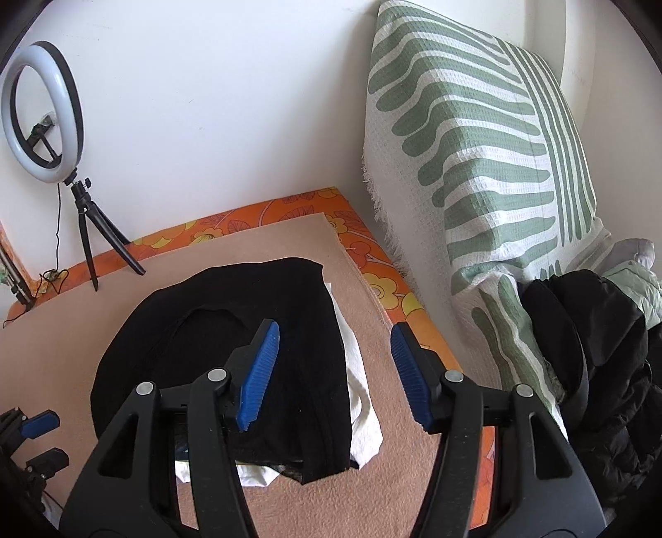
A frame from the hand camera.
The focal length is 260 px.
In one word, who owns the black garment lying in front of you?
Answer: Unknown
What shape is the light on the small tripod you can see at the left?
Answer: It is shaped like a round ring with an open centre.
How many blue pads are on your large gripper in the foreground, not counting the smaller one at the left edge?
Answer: Two blue pads
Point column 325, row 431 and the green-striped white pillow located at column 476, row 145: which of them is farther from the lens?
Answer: the green-striped white pillow located at column 476, row 145
